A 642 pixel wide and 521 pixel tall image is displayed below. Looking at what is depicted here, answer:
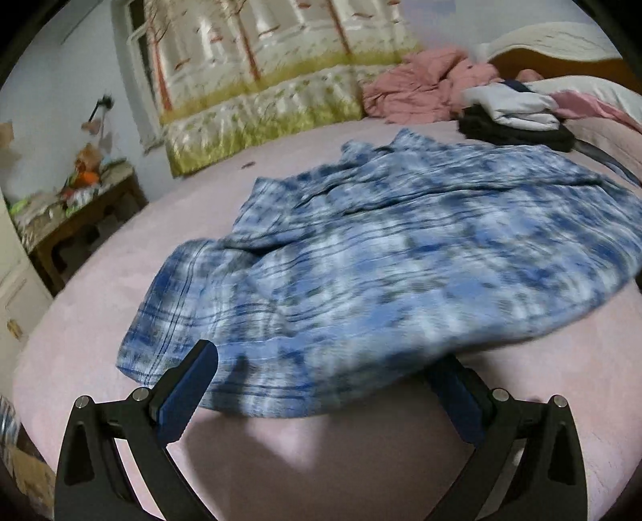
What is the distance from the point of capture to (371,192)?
0.263 m

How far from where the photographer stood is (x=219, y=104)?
3.449ft

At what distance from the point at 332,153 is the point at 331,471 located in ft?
2.100

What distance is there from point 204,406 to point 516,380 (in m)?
0.161

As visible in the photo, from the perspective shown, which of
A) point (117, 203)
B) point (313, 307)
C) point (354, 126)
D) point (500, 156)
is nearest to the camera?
point (313, 307)

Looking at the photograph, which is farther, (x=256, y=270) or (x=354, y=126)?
(x=354, y=126)

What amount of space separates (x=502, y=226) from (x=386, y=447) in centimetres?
15.7

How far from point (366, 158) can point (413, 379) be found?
0.410 meters

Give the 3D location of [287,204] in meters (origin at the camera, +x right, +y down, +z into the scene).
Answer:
(-0.043, -0.086, 0.316)

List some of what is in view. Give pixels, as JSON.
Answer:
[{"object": "pink bed", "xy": [100, 257]}, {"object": "wooden bench", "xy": [80, 217]}]

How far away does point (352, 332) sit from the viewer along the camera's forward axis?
11.4 centimetres

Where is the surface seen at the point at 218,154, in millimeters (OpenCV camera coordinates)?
(-579, -657, 1206)

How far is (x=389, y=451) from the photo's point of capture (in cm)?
7.9

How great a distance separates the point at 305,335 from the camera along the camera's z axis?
12.5 cm

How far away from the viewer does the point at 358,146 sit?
1.441ft

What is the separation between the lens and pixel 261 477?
77mm

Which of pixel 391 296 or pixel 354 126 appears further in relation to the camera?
pixel 354 126

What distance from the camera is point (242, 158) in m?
0.972
